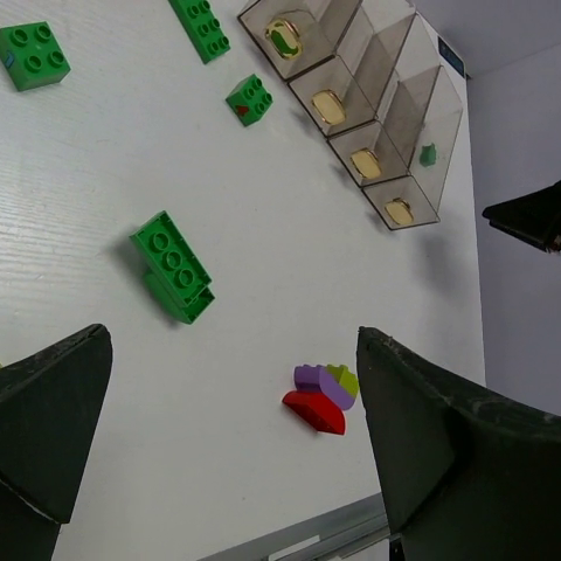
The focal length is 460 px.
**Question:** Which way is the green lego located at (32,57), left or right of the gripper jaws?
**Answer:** left

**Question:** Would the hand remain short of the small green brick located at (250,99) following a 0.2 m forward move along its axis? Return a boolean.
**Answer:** true

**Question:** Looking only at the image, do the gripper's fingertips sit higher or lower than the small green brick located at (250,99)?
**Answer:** lower

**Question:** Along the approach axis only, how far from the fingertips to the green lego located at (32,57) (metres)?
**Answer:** 0.202 m

